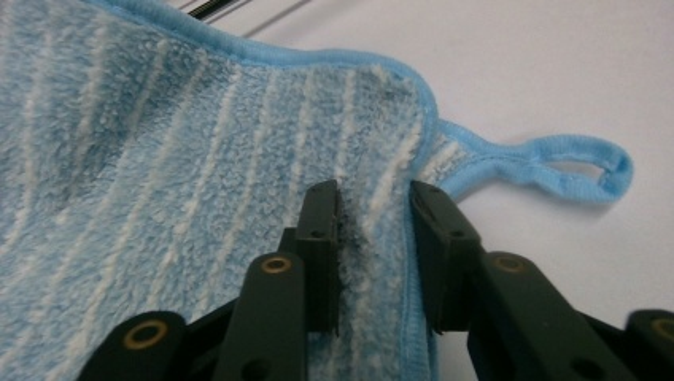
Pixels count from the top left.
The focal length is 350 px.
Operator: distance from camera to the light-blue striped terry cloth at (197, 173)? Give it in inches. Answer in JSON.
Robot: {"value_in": 4.4}
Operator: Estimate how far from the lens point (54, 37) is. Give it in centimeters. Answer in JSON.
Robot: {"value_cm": 11.5}
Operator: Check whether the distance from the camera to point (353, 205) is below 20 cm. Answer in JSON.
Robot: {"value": true}
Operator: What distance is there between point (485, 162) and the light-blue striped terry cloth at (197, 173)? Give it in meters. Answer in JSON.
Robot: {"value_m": 0.091}
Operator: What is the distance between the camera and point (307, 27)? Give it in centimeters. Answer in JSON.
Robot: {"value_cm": 15.4}
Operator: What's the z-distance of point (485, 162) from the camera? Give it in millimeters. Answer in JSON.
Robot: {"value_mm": 107}
